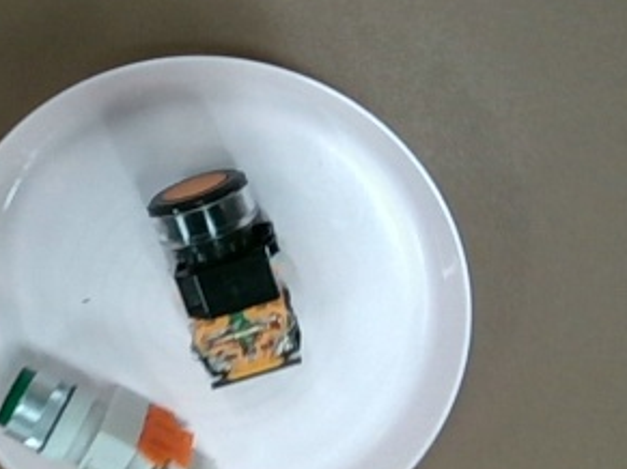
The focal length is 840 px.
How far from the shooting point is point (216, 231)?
0.268m

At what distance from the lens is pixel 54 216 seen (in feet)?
0.947

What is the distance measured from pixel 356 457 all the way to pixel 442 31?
0.156 m

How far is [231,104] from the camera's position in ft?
0.924

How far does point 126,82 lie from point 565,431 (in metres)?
0.206

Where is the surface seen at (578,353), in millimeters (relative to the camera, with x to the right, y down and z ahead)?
(94, 43, 322)

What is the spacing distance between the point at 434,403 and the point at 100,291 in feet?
0.415

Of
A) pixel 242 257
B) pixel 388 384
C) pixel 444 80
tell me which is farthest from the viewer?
pixel 388 384

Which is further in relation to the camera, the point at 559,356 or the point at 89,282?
the point at 559,356

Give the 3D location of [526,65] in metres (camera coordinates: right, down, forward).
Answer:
(0.070, -0.057, 0.293)

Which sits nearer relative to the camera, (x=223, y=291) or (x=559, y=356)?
(x=223, y=291)

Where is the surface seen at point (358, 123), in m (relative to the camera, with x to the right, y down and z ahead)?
(0.014, -0.037, 0.281)

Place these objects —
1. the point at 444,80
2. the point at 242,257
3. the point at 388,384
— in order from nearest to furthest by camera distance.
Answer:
the point at 242,257
the point at 444,80
the point at 388,384

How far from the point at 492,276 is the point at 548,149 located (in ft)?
0.158

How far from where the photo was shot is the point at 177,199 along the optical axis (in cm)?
27.4

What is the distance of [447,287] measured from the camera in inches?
11.80

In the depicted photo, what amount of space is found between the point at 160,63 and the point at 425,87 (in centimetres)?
9.0

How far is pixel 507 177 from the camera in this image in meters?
0.303

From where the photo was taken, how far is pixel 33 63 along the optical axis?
278 mm

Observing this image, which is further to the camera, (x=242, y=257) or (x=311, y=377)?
(x=311, y=377)

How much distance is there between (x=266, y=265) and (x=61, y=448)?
0.098m

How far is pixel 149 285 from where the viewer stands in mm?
299

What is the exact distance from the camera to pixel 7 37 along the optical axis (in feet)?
0.903
